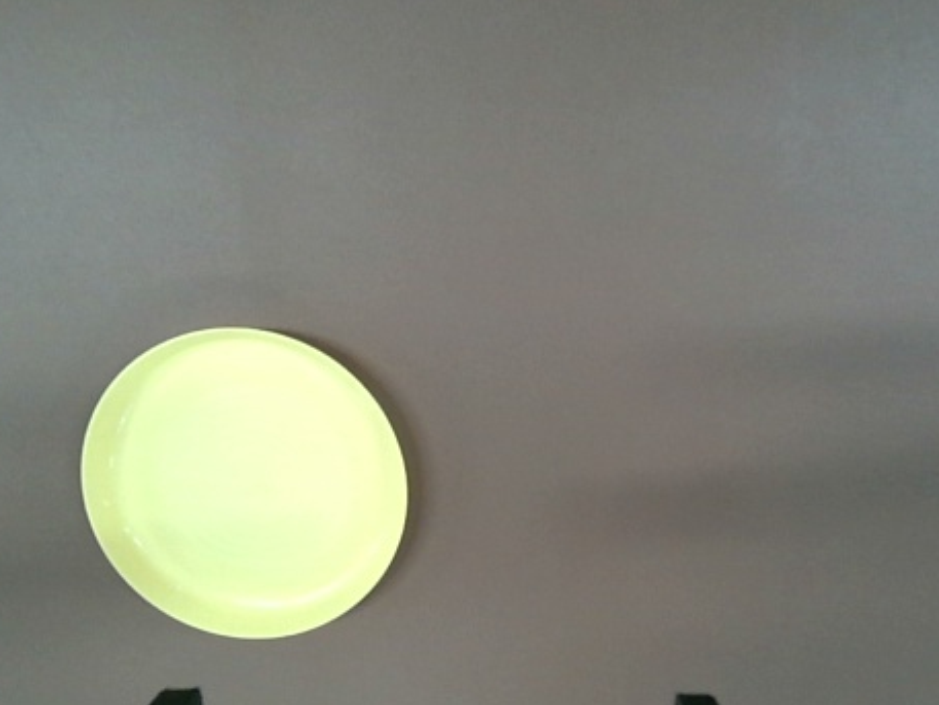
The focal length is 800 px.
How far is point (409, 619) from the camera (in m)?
0.49
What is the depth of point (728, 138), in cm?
42.3
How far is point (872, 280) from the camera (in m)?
0.44
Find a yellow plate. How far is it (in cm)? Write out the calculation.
Location: (245, 484)
Endpoints: (83, 481), (405, 481)
Apparent span = 405 - 83 = 322 px
Physical span: about 18.5 cm
Distance = focal length * physical span / apparent span = 800 * 18.5 / 322 = 46.0 cm
